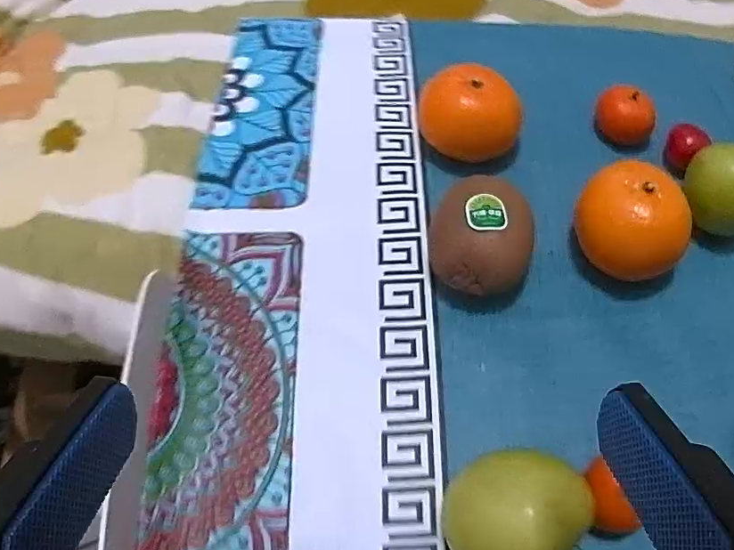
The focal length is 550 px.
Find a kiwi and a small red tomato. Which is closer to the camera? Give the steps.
Kiwi: pixel (479, 234), depth ≈ 23.6 cm
Small red tomato: pixel (682, 141), depth ≈ 28.7 cm
Comparison: 23.6 < 28.7
Closer: kiwi
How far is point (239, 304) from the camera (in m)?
0.260
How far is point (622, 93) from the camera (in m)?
0.300
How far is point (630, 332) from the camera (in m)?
0.243
